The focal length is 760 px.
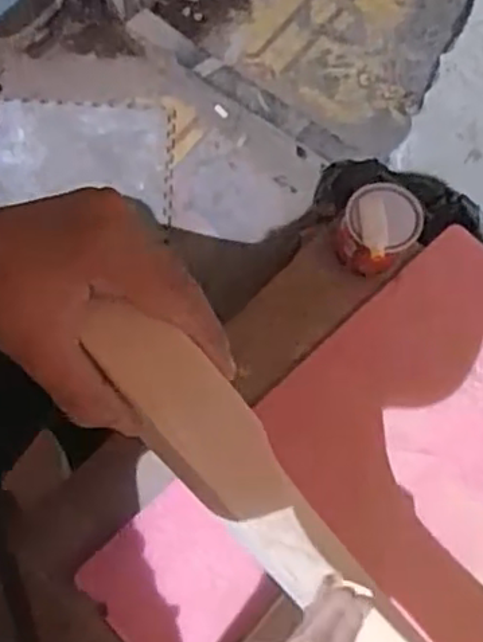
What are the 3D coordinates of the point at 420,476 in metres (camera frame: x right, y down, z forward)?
(0.170, 0.151, 0.729)

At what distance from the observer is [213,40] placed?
4.607 feet

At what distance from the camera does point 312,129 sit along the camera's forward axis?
52.01 inches

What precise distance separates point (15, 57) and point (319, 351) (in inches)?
33.22

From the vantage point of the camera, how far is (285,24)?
1425mm

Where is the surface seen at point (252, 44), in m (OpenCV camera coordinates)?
(0.016, -0.490, 1.403)

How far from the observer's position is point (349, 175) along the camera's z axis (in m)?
0.952

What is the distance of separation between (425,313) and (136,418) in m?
0.502

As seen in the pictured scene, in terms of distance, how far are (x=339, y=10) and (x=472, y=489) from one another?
1023mm

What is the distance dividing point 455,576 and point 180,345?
48.1cm

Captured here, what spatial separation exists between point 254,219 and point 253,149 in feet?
0.380

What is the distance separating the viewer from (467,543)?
705 millimetres

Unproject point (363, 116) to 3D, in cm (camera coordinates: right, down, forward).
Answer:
(21.1, -35.4, 137.3)

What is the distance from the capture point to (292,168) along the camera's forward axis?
4.274 ft

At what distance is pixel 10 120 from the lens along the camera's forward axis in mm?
1296

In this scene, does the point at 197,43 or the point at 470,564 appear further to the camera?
the point at 197,43

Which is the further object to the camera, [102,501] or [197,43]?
[197,43]

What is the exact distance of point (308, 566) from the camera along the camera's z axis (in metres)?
0.403

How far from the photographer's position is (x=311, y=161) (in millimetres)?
1296

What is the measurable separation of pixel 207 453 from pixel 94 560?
37.9 cm
